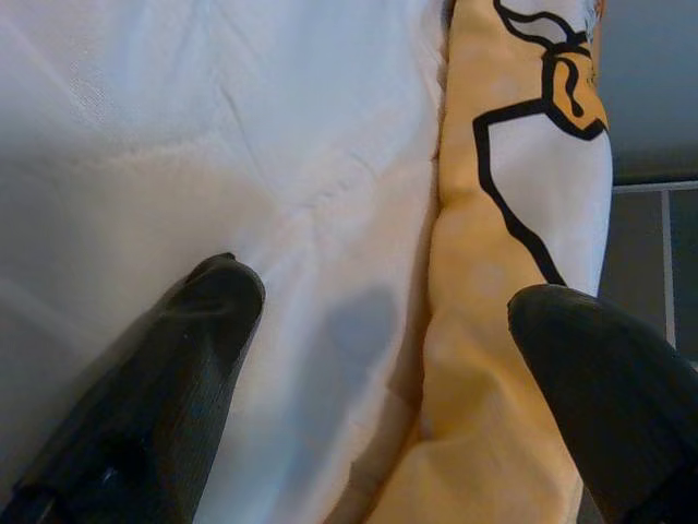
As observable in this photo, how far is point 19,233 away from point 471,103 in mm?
197

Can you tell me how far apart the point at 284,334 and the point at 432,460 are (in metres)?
0.061

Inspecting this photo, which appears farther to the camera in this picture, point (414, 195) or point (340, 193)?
point (414, 195)

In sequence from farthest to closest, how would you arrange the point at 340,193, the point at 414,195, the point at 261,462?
the point at 414,195
the point at 340,193
the point at 261,462

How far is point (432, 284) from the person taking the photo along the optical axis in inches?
7.03

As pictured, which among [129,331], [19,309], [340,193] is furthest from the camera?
[340,193]

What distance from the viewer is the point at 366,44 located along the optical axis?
0.516 ft

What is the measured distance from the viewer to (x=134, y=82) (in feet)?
0.274

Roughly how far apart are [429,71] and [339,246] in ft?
0.373

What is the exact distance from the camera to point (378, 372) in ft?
0.501

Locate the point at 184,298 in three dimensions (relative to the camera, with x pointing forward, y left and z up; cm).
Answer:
(8.2, 3.1, -0.6)

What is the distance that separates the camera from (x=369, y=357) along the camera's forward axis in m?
0.150

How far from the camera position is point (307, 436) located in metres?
0.126

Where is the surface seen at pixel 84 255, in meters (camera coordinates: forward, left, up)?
(0.079, 0.048, 0.001)

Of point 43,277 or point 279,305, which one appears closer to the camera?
point 43,277

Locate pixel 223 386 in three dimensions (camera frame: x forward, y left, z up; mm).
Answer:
(77, 22, -21)

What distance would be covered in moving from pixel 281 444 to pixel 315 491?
0.062ft

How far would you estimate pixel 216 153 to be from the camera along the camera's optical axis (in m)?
0.103

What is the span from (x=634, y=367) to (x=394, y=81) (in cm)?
14.4

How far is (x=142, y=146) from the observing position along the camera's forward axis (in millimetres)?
87

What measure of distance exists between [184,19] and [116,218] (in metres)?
0.042

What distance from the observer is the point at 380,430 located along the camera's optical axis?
14.9 cm

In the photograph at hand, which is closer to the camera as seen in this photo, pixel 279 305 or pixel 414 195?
pixel 279 305
